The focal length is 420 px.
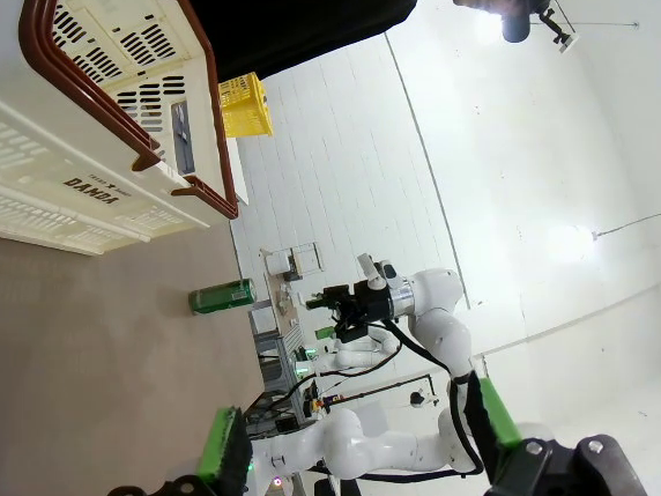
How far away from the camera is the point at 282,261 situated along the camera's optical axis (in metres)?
2.88

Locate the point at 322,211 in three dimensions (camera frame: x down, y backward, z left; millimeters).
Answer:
(-384, -4356, 79)

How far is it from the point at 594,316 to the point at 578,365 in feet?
1.86

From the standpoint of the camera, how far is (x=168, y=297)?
2.298ft

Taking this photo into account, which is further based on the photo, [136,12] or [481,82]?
[481,82]

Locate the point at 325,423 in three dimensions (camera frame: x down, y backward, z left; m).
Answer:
(0.466, -1.051, 0.016)

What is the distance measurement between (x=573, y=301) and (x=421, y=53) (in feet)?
10.45

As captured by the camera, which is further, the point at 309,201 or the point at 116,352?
the point at 309,201

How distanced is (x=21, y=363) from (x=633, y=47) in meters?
5.04

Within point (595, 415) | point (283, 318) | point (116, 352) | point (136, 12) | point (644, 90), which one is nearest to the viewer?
point (136, 12)

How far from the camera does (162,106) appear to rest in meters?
0.51

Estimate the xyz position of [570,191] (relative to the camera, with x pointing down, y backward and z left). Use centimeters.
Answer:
(-61.6, -398.9, -257.4)

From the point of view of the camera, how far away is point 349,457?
942mm

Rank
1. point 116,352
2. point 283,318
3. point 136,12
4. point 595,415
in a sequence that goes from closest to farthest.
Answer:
point 136,12 → point 116,352 → point 283,318 → point 595,415

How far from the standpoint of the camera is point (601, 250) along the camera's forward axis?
389.9 centimetres

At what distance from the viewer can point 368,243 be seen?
14.014 ft

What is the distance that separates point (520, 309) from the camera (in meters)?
4.00

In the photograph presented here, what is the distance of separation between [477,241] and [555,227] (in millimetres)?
885

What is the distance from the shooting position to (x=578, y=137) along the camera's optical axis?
157.58 inches

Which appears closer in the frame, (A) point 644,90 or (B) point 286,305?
(B) point 286,305

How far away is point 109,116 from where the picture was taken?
19.8 cm

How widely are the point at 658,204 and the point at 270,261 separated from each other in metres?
4.04

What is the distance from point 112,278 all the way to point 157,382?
17.3 centimetres
